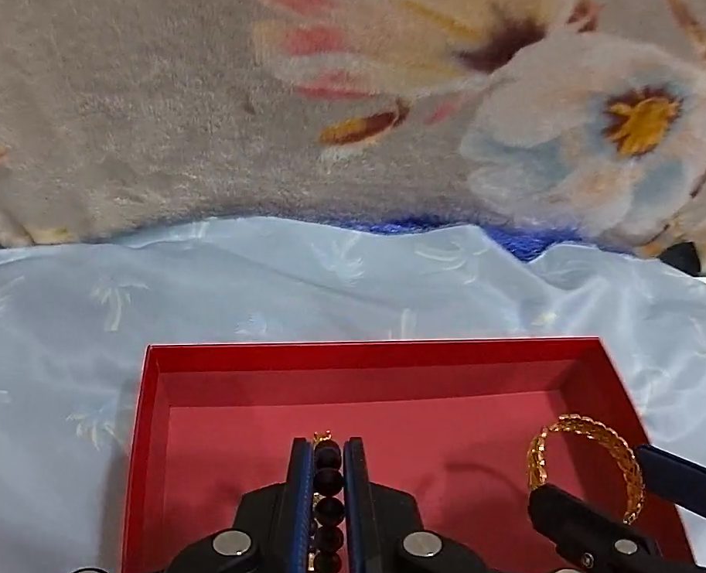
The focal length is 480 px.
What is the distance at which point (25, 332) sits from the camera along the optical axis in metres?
0.235

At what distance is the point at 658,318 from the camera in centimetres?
31.9

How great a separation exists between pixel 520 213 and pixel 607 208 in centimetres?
8.1

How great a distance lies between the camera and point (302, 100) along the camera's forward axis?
0.873ft

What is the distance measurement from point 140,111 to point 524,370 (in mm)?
270

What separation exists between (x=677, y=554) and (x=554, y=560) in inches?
2.57

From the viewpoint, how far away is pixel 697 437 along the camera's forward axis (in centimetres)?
25.9

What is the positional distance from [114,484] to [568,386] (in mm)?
258

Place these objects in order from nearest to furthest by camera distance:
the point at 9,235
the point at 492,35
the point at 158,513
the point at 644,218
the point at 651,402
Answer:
the point at 158,513 → the point at 492,35 → the point at 651,402 → the point at 9,235 → the point at 644,218

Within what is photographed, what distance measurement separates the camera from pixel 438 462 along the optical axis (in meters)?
0.229

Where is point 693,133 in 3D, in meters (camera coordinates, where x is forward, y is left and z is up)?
(0.282, -0.261, 0.123)

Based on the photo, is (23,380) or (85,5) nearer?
(85,5)

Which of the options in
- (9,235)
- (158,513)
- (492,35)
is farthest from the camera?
(9,235)

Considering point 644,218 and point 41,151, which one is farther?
point 644,218

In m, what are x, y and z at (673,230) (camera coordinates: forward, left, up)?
(0.377, -0.306, 0.060)

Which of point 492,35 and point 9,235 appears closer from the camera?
point 492,35

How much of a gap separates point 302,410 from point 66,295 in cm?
17.0

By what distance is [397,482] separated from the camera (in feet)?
0.713

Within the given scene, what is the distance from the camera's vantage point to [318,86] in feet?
0.851

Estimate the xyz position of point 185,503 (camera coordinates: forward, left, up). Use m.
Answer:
(0.194, 0.077, -0.100)

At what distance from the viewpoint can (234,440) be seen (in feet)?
0.729

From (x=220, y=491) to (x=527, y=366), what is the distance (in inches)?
6.85

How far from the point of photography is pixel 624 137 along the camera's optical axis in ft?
0.952
